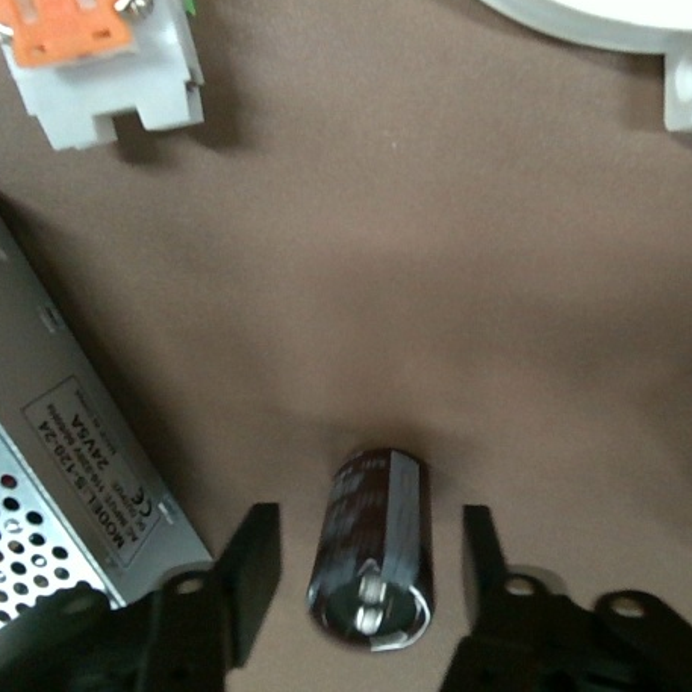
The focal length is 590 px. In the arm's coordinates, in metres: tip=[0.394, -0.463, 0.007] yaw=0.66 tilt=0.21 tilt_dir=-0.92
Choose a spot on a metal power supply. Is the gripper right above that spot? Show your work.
Metal power supply: at (8, 450)
Where the gripper would land: (369, 557)
Offset right in the image ≈ -0.076 m
Offset up in the image ≈ 0.047 m
Image right, in the arm's axes = (cos(yaw), sin(yaw)) = (cos(0.66), sin(0.66)) = (0.790, 0.613)
Image up, in the arm's axes = (-sin(yaw), cos(yaw)) = (-0.613, 0.790)
Move = offset right × image right + offset up × image up = -0.076 × (0.790, 0.613) + 0.047 × (-0.613, 0.790) = (-0.089, -0.009) m
Goal = tip + move = (0.394, -0.463) + (-0.089, -0.009) = (0.305, -0.472) m
Length of the move = √((-0.089)² + (-0.009)²) = 0.089 m
Lined up (within 0.02 m)? 0.089 ≥ 0.02, so no
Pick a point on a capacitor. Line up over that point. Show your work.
Capacitor: at (371, 548)
Where the gripper would land: (369, 557)
Offset right in the image ≈ 0.003 m
Offset up in the image ≈ 0.023 m
Image right, in the arm's axes = (cos(yaw), sin(yaw)) = (cos(0.66), sin(0.66)) = (0.790, 0.613)
Image up, in the arm's axes = (-sin(yaw), cos(yaw)) = (-0.613, 0.790)
Move = offset right × image right + offset up × image up = 0.003 × (0.790, 0.613) + 0.023 × (-0.613, 0.790) = (-0.012, 0.020) m
Goal = tip + move = (0.394, -0.463) + (-0.012, 0.020) = (0.382, -0.443) m
Length of the move = √((-0.012)² + 0.020²) = 0.023 m
Already lined up (within 0.02 m)? 0.023 ≥ 0.02, so no
